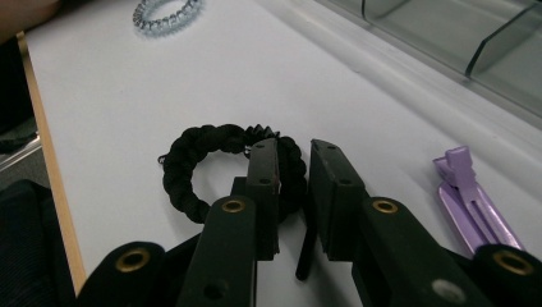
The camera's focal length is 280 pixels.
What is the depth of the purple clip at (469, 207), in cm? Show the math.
True size ≈ 1.4 cm
Edge pixels: (451, 218), (489, 197)
Size in pixels = sqrt((489 - 451)^2 + (218 - 197)^2) = 43 px
Depth = focal length * true size / size in pixels = 280 * 1.4 / 43 = 9.1 cm
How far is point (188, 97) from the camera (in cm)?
15.3
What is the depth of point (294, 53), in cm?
15.4
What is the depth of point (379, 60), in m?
0.139
